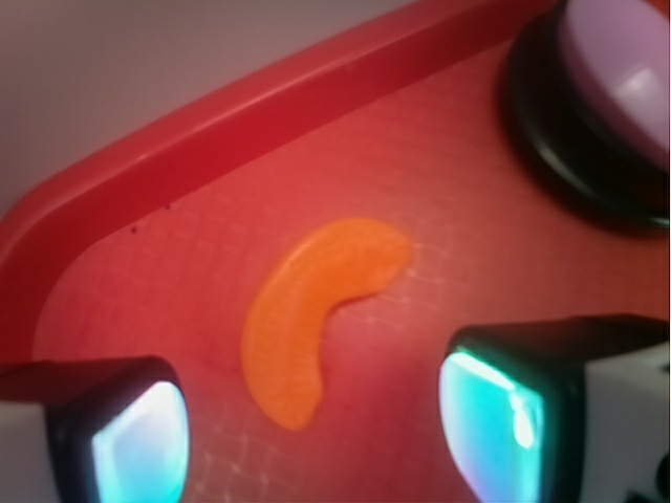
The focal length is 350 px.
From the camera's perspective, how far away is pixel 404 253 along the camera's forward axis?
0.100 metres

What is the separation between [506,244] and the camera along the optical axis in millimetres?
104

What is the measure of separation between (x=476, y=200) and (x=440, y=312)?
3.8 centimetres

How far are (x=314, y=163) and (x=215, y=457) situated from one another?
3.61 inches

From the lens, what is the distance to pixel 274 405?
89mm

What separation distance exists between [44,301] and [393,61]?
5.39 inches

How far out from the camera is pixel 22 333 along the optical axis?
0.099 m

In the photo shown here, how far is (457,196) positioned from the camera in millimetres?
108

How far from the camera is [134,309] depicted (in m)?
0.102

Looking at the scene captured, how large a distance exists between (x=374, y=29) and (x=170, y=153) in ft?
0.245

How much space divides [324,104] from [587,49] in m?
0.075

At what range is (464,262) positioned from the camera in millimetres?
103

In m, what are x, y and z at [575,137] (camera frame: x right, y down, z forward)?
(0.073, -0.034, 0.092)

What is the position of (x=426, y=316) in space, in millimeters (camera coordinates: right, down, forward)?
(31, 17, 99)

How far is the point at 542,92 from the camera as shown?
0.099 metres

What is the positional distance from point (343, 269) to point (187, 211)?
2.12 inches

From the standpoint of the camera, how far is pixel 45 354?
10.1 cm

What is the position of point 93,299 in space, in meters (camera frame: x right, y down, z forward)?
(-0.069, 0.013, 0.103)

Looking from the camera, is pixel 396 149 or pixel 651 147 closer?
pixel 651 147
